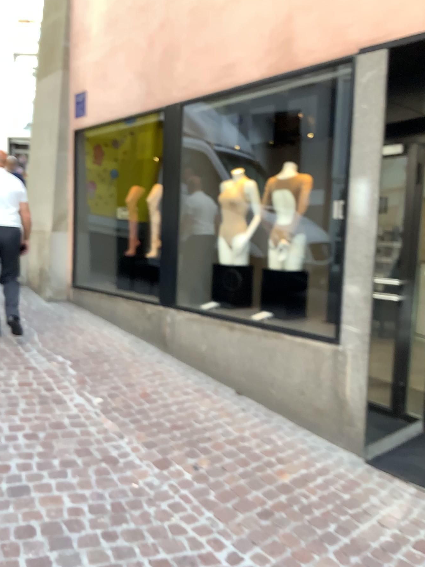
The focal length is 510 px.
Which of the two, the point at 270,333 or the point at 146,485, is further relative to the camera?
the point at 270,333

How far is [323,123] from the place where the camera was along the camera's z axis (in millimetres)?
4308

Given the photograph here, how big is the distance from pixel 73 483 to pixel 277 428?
1.45m

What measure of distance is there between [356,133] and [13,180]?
302 centimetres

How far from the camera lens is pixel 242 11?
3.89 meters

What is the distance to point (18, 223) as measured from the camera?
4593 millimetres

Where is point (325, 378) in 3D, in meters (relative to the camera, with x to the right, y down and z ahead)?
(0.75, 0.63, 3.41)

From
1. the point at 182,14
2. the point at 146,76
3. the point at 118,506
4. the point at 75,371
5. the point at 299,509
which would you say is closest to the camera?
the point at 118,506

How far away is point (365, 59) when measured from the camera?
120 inches

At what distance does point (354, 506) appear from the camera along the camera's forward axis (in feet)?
8.79

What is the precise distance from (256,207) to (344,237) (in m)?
1.42

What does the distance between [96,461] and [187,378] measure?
4.78 ft

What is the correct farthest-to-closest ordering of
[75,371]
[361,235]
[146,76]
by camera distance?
1. [146,76]
2. [75,371]
3. [361,235]

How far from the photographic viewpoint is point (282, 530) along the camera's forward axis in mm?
2446

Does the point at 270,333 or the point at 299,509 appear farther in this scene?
the point at 270,333

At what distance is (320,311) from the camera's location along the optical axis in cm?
445

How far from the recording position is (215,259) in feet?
15.8

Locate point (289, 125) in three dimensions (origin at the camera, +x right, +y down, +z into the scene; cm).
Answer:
(67, -137, 445)

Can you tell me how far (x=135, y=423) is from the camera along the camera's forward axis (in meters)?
3.33

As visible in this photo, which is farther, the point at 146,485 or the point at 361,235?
the point at 361,235

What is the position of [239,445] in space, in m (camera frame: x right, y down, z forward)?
(0.17, 1.00, 3.20)

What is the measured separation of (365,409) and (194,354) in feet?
4.80

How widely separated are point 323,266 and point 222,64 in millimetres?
1828
